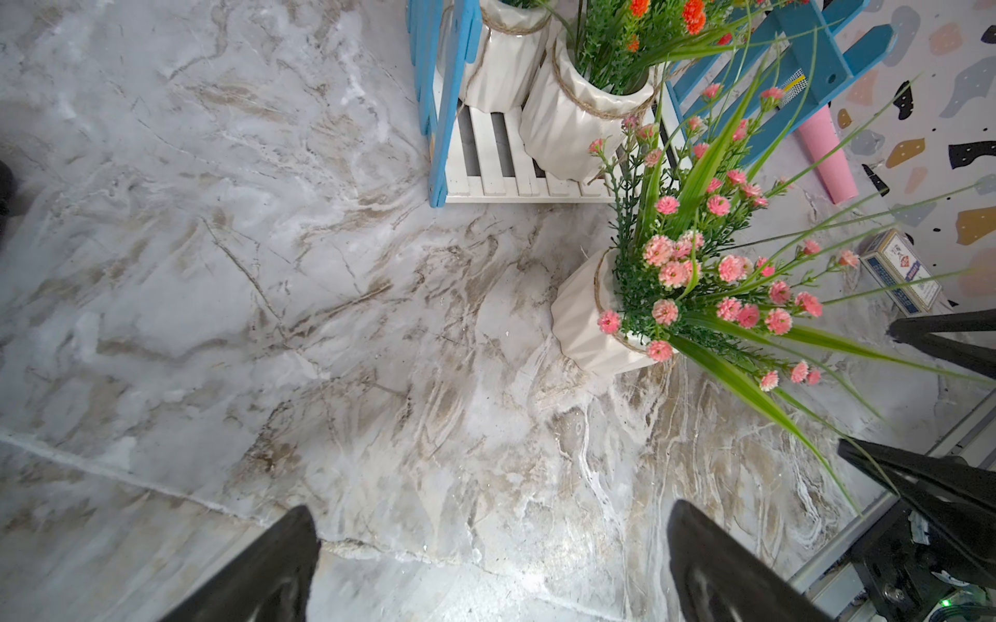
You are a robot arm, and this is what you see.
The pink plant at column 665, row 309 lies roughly 156 mm from the fingertips.
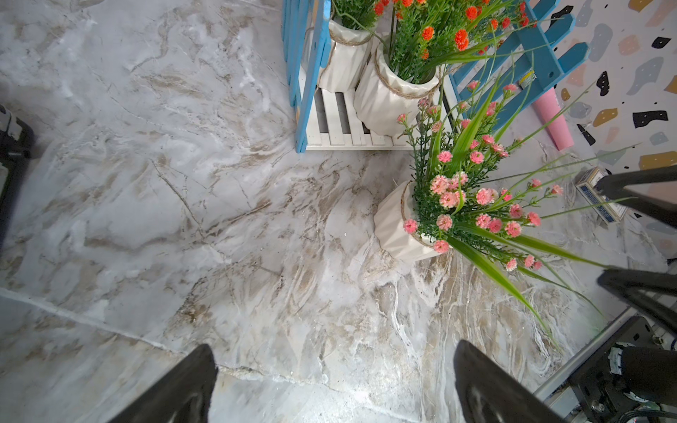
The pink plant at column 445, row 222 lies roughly 159 mm from the fingertips.
